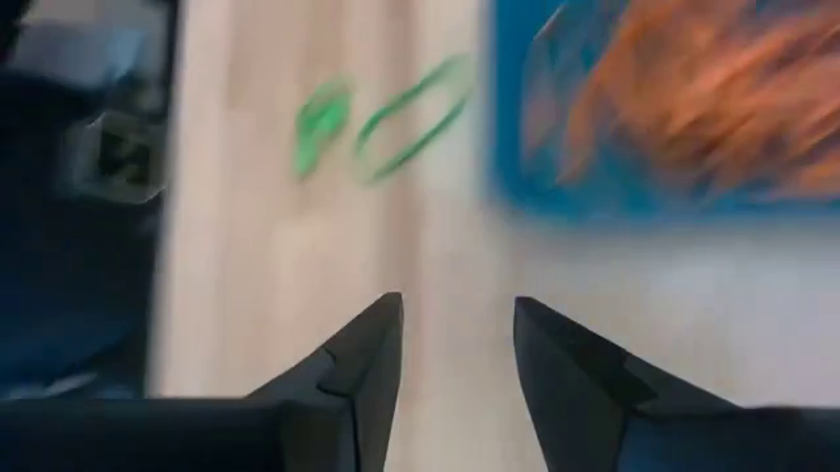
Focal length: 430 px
1. Vertically, in the tool's frame, how far is it from the tool tip's line to the blue basket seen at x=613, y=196? Measure in cm.
0.8 centimeters up
2. How should I move, left or right, to get my gripper in line with the blue basket?
Right
3. Along the gripper's forward direction, how far do the fingertips have left to the blue basket? Measure in cm.
8.7 centimeters
